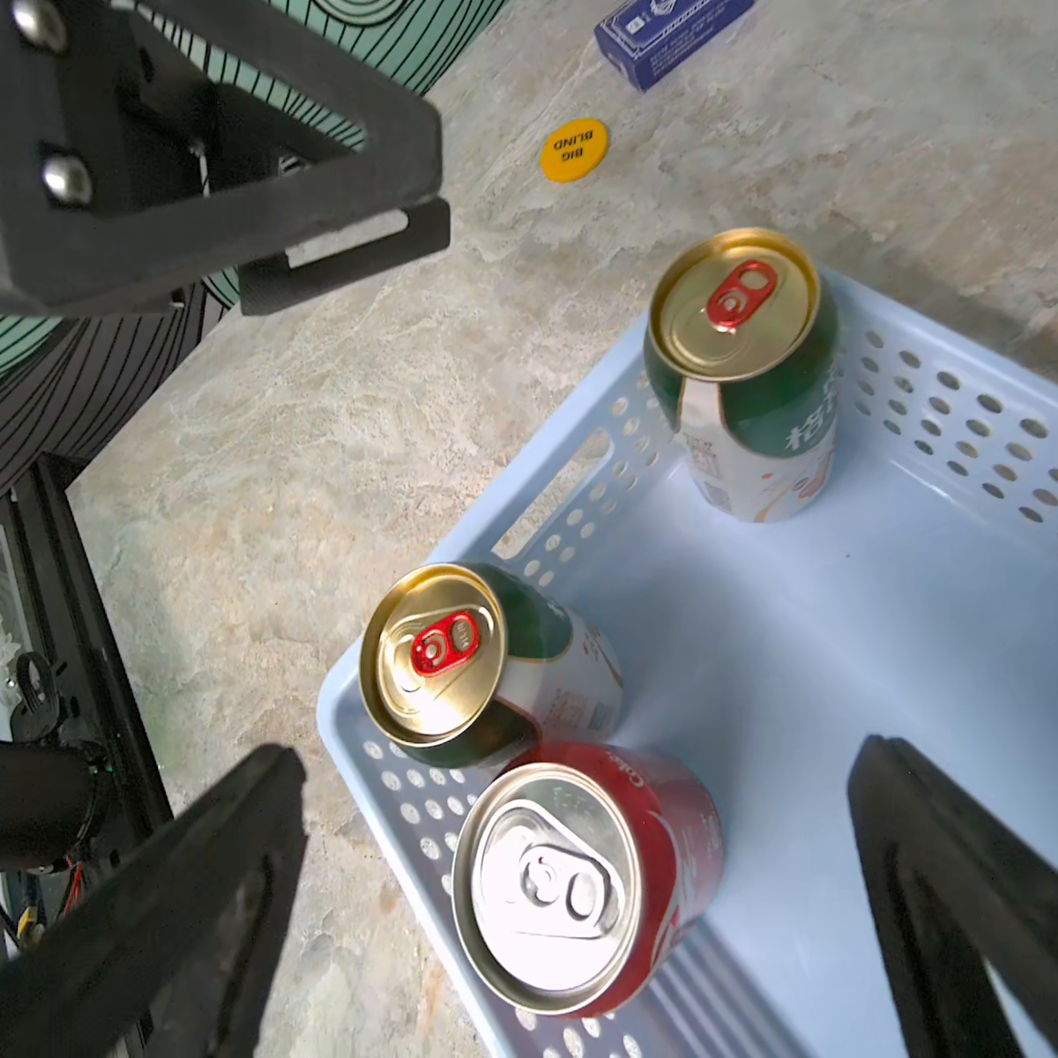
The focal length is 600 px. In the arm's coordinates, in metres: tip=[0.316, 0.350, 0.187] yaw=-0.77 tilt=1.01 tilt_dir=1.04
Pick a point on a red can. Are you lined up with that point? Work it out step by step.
Red can: at (593, 850)
Going straight down, the gripper lands at: (669, 867)
Error right in the image: about -0.018 m
Error up in the image: about 0.004 m
Image right, in the arm's axes = (cos(yaw), sin(yaw)) = (cos(-0.77), sin(-0.77)) = (0.718, -0.696)
Image up, in the arm's axes = (-sin(yaw), cos(yaw)) = (0.696, 0.718)
Move = error right * image right + error up * image up = -0.018 * (0.718, -0.696) + 0.004 * (0.696, 0.718) = (-0.010, 0.015) m
New position = tip + move = (0.316, 0.350) + (-0.010, 0.015) = (0.306, 0.365) m
Length of the move = sqrt((-0.010)^2 + 0.015^2) = 0.018 m
Lined up (within 0.02 m)? 0.018 < 0.02, so yes
